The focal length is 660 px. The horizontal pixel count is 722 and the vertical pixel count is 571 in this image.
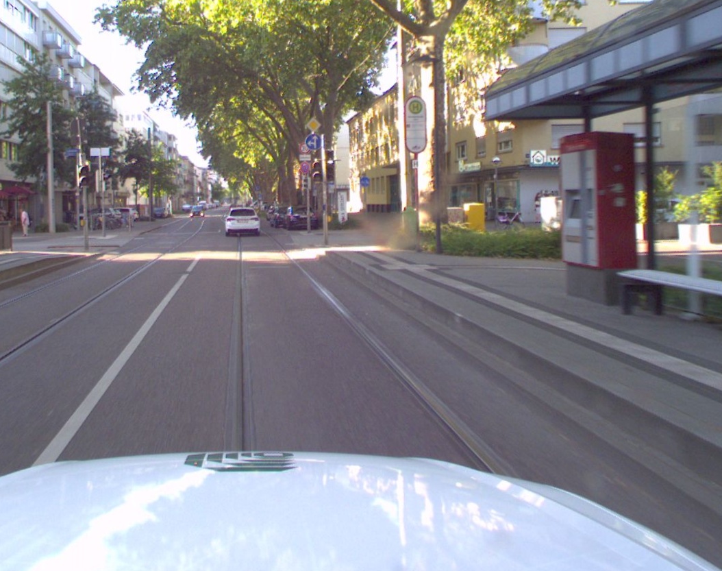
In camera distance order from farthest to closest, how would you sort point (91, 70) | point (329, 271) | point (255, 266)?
point (91, 70) → point (255, 266) → point (329, 271)

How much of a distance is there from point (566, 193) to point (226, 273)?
26.3 ft

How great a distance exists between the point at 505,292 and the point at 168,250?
16.4 m

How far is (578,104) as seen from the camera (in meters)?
9.21

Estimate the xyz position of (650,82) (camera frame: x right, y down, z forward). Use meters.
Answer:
(2.55, -1.87, 6.53)

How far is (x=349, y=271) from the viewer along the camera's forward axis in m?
13.7

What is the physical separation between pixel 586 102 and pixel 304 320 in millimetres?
4207

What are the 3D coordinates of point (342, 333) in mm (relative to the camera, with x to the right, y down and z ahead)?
(-303, 541, 8166)

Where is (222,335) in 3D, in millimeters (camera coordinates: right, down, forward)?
(-1719, 586, 7915)

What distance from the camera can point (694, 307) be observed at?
7561mm

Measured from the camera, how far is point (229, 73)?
1432 inches

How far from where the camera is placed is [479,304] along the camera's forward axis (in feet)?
26.3

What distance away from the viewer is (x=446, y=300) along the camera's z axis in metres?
8.40

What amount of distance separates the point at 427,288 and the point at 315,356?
9.08 feet

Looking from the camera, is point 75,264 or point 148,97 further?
point 148,97

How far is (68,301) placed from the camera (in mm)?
10544

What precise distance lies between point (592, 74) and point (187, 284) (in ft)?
28.2

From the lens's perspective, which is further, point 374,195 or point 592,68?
point 374,195

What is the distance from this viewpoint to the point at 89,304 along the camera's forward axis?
33.0ft

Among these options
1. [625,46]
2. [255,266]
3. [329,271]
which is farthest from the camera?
[255,266]

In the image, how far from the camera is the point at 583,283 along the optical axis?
28.6ft

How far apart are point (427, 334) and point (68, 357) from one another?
154 inches

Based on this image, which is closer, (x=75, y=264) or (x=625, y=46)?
(x=625, y=46)
